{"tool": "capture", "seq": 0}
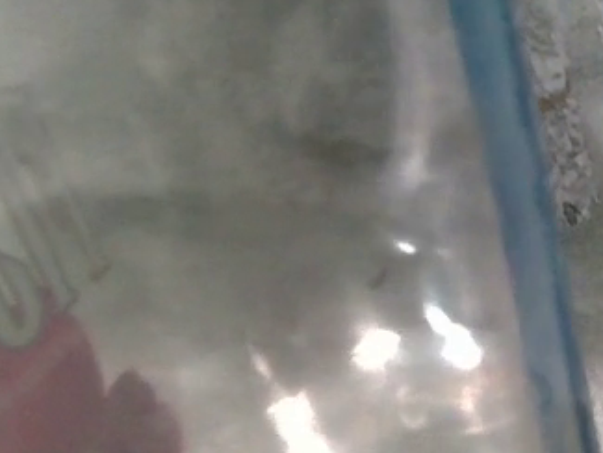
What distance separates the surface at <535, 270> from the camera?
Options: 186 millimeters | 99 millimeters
99 millimeters
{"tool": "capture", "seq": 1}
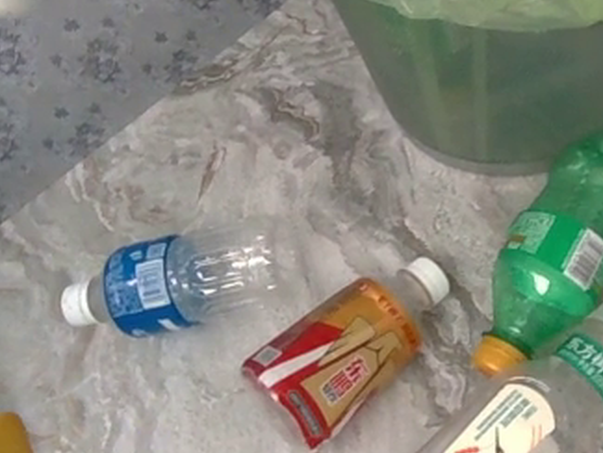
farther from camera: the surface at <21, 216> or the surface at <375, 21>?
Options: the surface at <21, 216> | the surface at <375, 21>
the surface at <21, 216>
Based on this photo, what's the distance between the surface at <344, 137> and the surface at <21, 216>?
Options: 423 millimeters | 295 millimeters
295 millimeters
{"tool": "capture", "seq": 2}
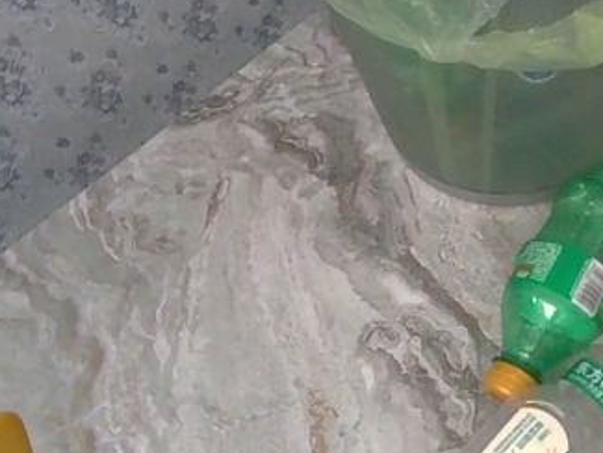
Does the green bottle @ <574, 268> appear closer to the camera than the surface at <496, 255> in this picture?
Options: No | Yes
Yes
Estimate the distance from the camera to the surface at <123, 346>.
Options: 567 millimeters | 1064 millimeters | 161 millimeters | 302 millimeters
567 millimeters
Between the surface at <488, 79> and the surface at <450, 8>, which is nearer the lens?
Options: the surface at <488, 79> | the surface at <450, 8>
the surface at <450, 8>
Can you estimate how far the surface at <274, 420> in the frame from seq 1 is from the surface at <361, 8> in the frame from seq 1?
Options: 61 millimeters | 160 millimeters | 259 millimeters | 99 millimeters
259 millimeters
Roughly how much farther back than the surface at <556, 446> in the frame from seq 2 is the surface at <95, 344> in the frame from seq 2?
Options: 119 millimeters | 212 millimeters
212 millimeters
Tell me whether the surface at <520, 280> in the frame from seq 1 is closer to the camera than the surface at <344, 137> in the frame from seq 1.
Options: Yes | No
Yes
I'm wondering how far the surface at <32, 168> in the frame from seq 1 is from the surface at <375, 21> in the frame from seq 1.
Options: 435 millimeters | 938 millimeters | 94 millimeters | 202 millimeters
435 millimeters
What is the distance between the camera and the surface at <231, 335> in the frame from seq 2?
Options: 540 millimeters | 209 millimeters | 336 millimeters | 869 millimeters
540 millimeters
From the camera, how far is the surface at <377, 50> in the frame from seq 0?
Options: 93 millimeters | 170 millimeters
93 millimeters
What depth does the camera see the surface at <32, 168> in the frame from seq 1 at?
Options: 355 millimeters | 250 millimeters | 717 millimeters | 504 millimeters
717 millimeters
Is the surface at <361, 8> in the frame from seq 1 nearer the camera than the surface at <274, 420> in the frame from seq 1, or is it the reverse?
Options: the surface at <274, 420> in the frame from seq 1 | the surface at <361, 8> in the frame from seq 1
the surface at <361, 8> in the frame from seq 1
